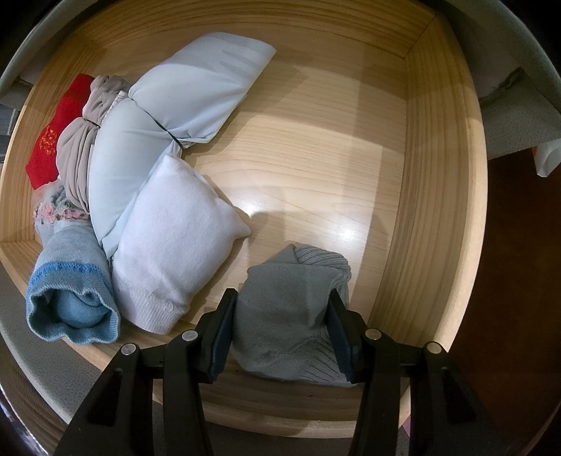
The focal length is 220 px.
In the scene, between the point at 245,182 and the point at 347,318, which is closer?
the point at 347,318

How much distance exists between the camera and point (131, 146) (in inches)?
3.94

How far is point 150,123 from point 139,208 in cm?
5.5

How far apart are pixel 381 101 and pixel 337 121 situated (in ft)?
0.167

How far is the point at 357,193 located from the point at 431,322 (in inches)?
3.87

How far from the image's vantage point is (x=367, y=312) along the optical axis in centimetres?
14.9

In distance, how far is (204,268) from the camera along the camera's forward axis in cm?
11.6

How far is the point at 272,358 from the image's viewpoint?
0.094 m

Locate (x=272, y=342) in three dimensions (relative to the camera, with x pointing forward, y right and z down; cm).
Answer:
(9.4, -0.3, 5.0)

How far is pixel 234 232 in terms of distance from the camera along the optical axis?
0.395ft

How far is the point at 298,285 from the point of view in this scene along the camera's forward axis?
0.345ft

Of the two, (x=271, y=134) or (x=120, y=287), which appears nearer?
(x=120, y=287)

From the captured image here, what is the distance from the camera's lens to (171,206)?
0.332 ft

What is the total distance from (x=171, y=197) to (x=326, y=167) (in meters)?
0.103

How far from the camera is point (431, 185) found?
10.6 centimetres

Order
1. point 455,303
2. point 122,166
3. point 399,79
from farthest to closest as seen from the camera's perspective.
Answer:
point 399,79, point 122,166, point 455,303

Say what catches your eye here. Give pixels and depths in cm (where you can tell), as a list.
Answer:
- blue sock roll (70,298)
- grey folded garment (288,316): 9.8 cm
- drawer (438,175): 9.9 cm

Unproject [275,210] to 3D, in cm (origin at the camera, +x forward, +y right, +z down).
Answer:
(14.6, -0.2, -1.8)
